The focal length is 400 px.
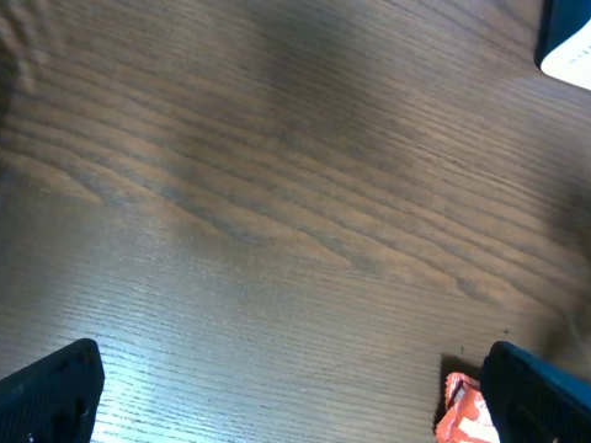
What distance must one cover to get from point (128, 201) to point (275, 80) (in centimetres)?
12.2

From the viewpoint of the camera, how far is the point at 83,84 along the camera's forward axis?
236 millimetres

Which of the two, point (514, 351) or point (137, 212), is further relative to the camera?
point (137, 212)

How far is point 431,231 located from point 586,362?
0.165 m

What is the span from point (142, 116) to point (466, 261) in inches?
9.46

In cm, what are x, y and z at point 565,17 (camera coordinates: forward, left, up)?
(29.5, -19.9, 15.0)

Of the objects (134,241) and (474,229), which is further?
(474,229)

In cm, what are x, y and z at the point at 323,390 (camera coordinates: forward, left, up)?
(25.8, -1.8, -10.9)

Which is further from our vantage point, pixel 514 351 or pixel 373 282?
pixel 373 282

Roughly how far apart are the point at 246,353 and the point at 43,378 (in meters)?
0.181

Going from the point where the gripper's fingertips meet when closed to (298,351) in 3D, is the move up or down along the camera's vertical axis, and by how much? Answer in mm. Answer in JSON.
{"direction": "down", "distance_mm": 49}

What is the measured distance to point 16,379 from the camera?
0.236 feet

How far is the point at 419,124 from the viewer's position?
0.288 metres

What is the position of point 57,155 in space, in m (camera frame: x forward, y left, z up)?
(0.230, 0.139, 0.038)

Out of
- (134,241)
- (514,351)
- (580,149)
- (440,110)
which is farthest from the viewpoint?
(580,149)

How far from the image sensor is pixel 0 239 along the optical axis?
221 mm

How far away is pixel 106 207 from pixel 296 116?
0.132m

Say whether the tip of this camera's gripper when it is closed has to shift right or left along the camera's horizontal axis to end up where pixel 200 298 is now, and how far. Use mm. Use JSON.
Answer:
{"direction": "left", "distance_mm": 56}

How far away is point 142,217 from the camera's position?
239 mm

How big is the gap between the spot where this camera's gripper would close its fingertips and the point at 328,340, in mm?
173

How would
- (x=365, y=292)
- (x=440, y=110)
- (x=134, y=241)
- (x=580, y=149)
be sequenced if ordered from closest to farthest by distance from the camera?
(x=134, y=241) → (x=365, y=292) → (x=440, y=110) → (x=580, y=149)

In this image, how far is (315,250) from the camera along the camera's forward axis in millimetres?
263

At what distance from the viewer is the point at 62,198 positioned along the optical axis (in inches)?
9.04

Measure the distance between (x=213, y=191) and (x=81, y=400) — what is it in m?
0.171

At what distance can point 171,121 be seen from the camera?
24.7 centimetres

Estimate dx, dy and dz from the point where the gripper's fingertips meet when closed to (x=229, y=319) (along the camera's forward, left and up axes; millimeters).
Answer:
(152, 39, -27)

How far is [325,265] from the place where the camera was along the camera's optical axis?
10.40 inches
